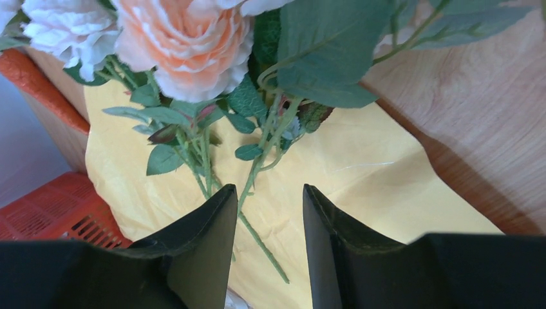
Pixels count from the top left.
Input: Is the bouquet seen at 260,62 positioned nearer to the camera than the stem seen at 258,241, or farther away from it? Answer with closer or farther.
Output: closer
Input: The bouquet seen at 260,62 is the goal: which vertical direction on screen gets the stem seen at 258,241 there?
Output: up
